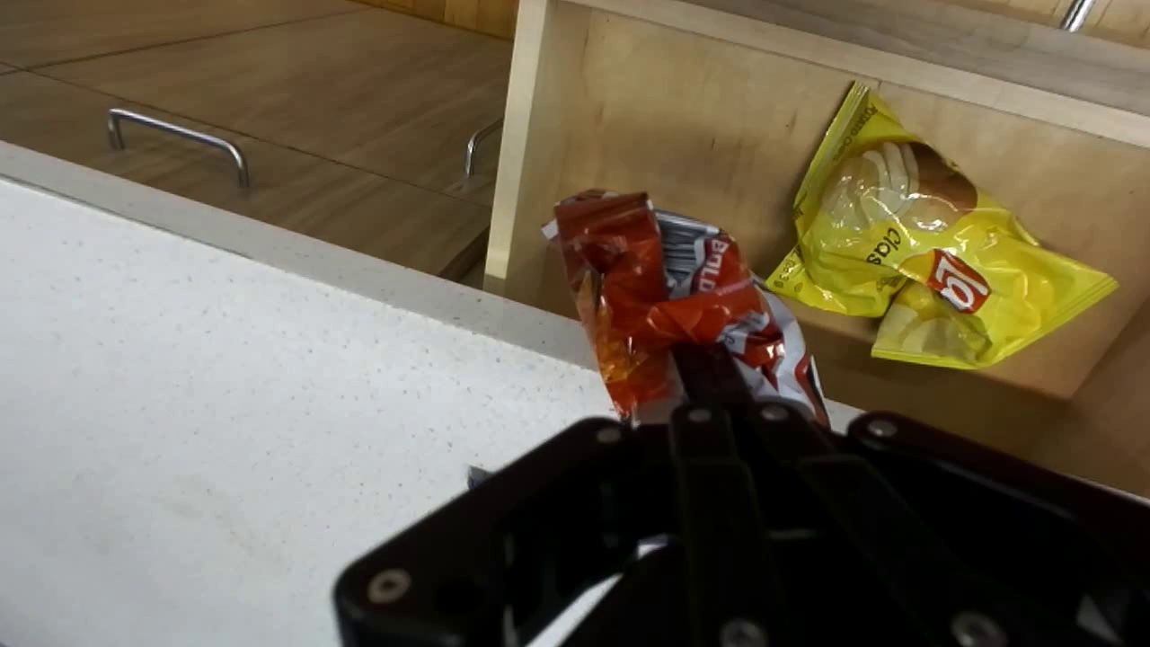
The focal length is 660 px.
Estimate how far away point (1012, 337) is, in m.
0.363
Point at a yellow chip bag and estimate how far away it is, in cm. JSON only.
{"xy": [952, 242], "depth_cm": 35.3}
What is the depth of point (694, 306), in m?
0.167
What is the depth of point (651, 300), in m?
0.173
